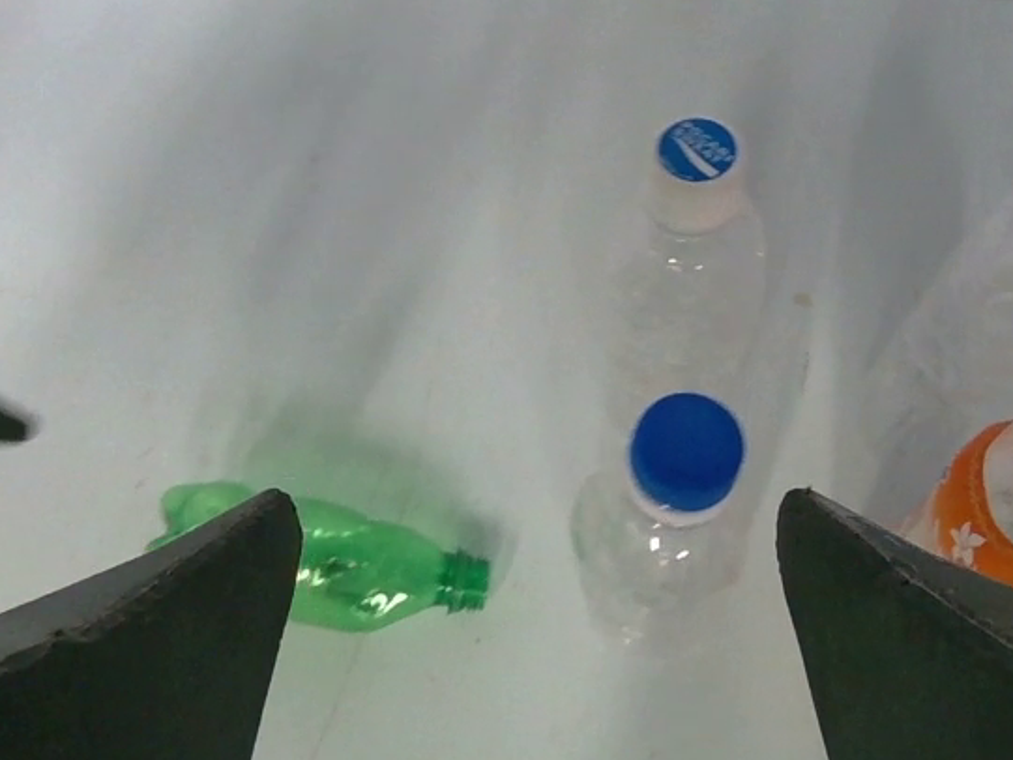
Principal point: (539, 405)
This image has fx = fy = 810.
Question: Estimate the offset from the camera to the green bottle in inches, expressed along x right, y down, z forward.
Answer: (-2.9, 3.1, 14.8)

